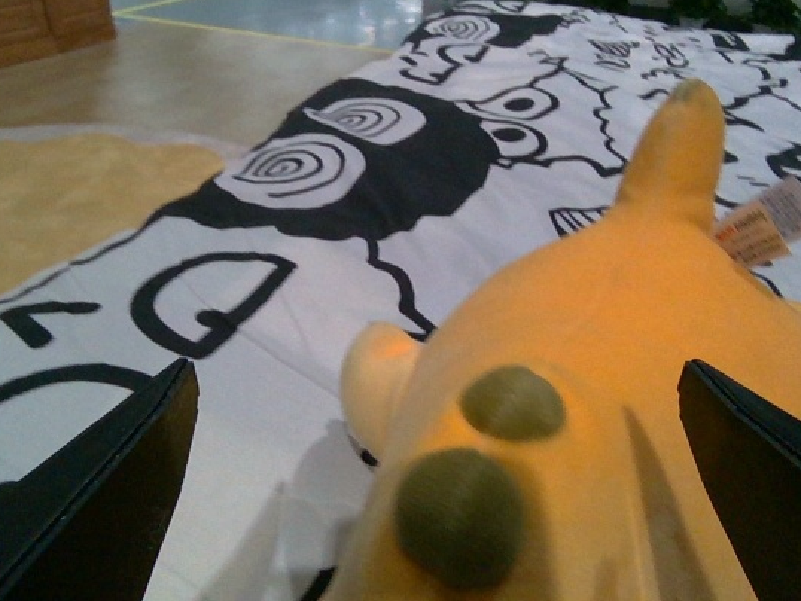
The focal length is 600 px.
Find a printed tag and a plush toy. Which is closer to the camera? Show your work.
Printed tag: pixel (754, 232), depth ≈ 20.7 cm
Plush toy: pixel (536, 475), depth ≈ 10.5 cm
Compare the depths: 10.5 < 20.7
Closer: plush toy
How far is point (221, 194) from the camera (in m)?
0.437
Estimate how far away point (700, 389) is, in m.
0.096
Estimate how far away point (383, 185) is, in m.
0.456
